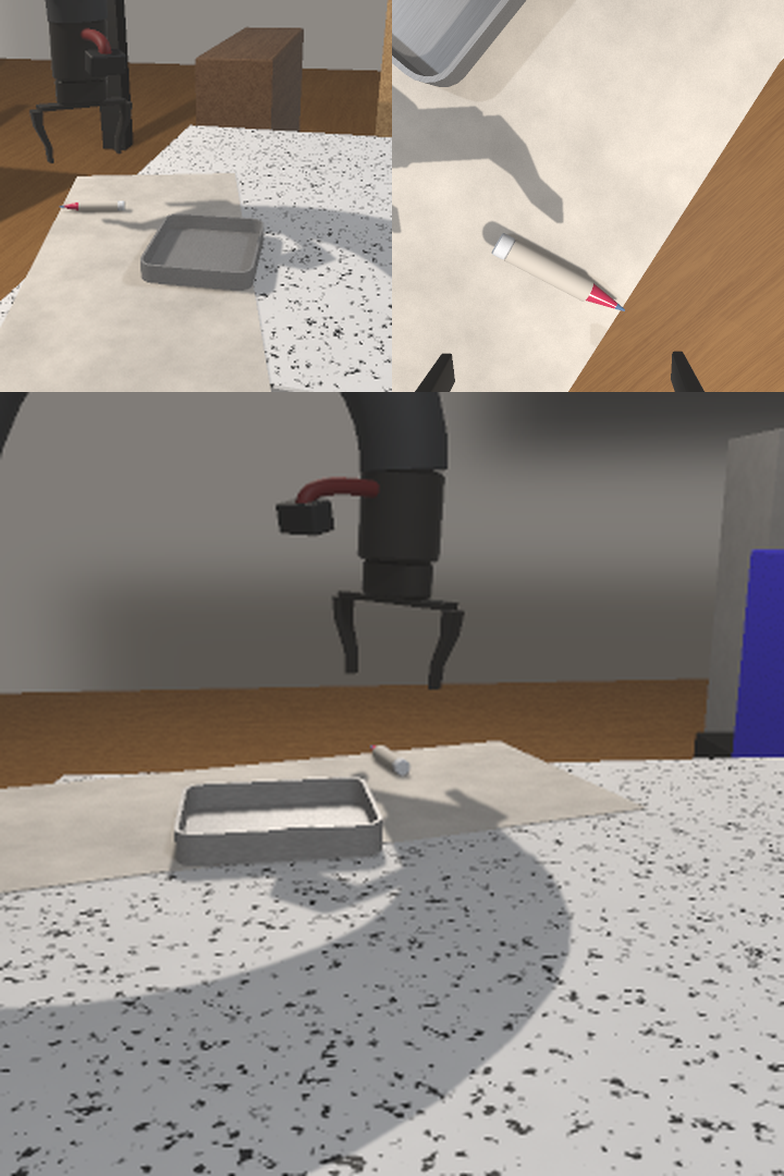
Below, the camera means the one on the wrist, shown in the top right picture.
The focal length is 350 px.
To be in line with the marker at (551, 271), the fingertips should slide 1.0 centimetres left.
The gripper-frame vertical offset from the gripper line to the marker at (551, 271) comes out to 1.3 centimetres up.
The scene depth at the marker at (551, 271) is 20.4 centimetres.
